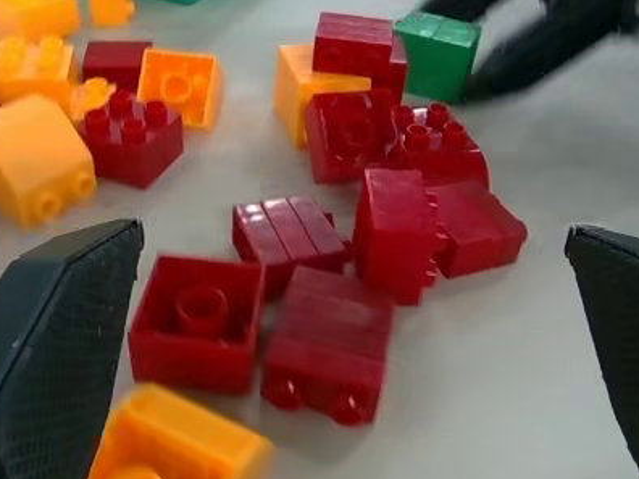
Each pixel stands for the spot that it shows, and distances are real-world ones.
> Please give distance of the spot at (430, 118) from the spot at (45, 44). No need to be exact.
0.17 meters
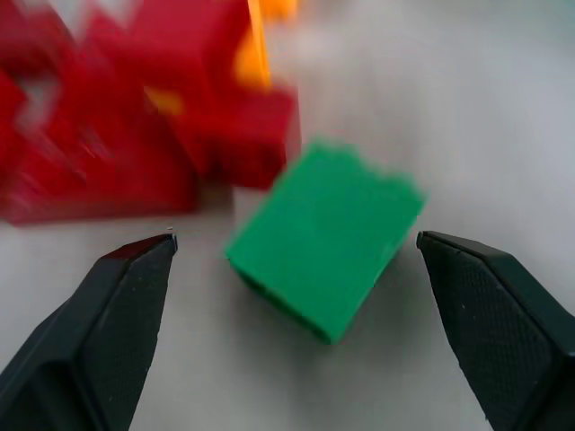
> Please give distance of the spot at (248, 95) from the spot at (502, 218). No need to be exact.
0.09 meters
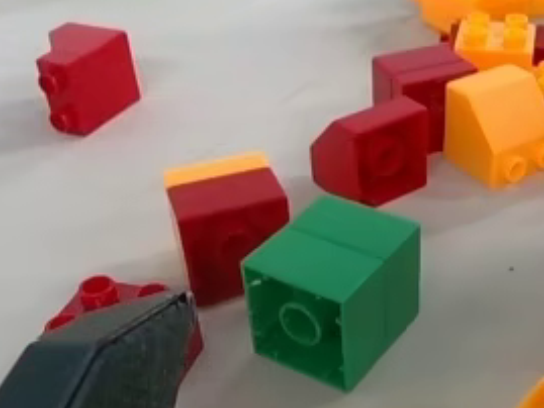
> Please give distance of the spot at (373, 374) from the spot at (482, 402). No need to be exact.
0.03 meters
